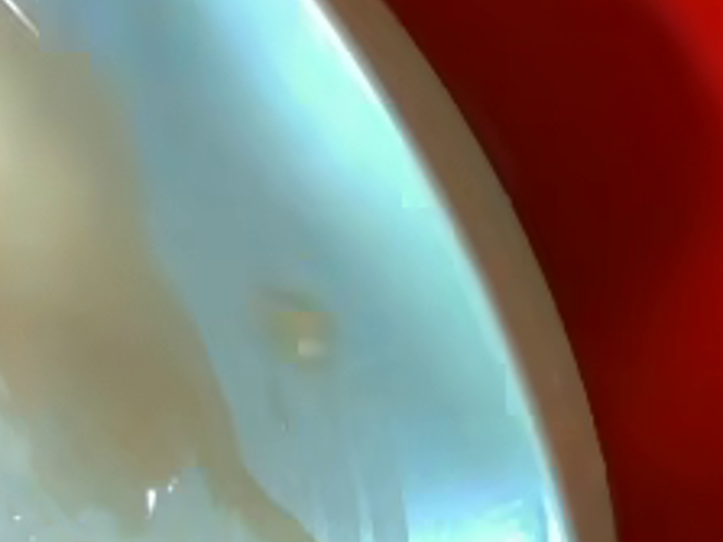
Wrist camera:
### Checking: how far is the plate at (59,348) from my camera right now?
I'd say 15 centimeters.

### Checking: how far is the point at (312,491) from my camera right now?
I'd say 12 centimeters.

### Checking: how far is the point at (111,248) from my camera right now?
I'd say 13 centimeters.

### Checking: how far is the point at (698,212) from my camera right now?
I'd say 9 centimeters.

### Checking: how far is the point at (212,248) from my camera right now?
I'd say 12 centimeters.

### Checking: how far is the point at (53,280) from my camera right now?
I'd say 14 centimeters.

